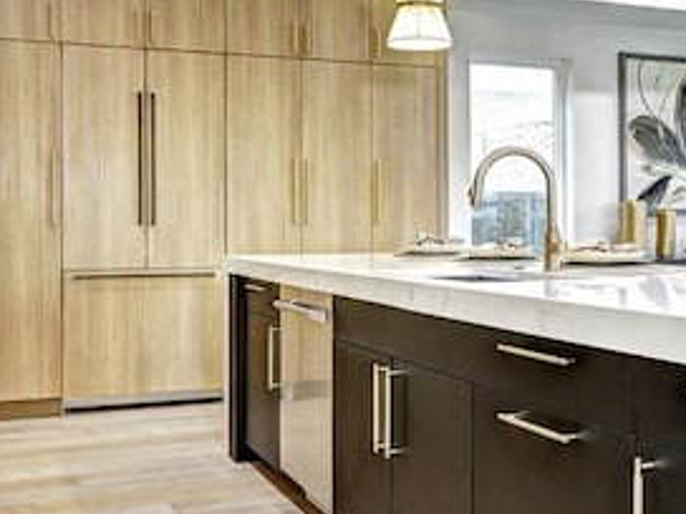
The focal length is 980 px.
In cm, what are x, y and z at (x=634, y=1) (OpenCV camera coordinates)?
(199, -175, 644)

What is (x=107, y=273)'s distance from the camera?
17.1ft

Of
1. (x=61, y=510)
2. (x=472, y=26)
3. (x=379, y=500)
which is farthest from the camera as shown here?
(x=472, y=26)

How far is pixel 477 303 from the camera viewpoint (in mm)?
2019

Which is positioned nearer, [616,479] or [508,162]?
[616,479]

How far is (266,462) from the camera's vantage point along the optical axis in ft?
12.8

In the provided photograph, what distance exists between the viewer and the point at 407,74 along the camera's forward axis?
5839mm

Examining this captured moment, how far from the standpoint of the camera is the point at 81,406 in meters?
5.31

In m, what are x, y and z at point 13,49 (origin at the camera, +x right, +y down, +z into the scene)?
(-1.66, -1.06, 5.01)

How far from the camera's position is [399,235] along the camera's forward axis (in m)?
5.89

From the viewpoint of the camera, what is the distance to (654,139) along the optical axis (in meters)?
7.38

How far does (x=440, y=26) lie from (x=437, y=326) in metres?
2.36

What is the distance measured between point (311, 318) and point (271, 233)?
8.19ft

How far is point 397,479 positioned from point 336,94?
11.4ft

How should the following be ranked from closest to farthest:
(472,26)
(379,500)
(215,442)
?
1. (379,500)
2. (215,442)
3. (472,26)

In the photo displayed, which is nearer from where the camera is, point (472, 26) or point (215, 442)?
point (215, 442)

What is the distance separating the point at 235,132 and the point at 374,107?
0.87 metres

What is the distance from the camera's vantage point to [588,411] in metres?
1.68

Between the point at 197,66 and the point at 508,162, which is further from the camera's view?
the point at 508,162

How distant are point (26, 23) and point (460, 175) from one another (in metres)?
3.00

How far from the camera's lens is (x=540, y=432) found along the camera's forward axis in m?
1.82

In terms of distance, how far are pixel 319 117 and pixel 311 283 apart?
2.69m

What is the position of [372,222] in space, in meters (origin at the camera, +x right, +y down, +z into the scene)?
(0.18, -0.21, 5.79)
